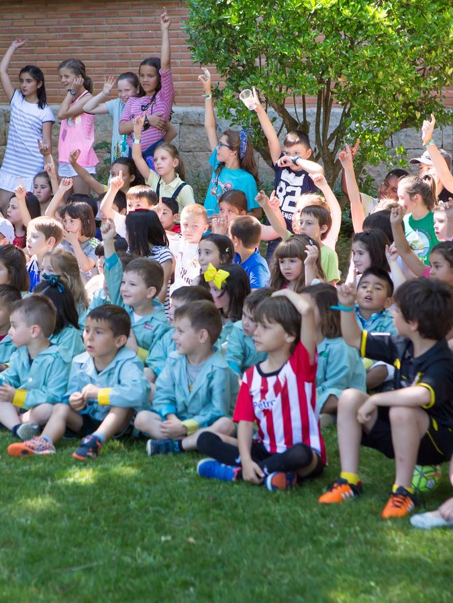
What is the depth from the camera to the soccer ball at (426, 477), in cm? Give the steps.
Opposite edges: (411, 479), (440, 479)
Real span across the line of sight ~ 13.0 cm
Apparent span = 440 - 411 = 29 px
Focal length ~ 1000 px
Depth = focal length * real span / apparent span = 1000 * 13.0 / 29 = 448.3 cm
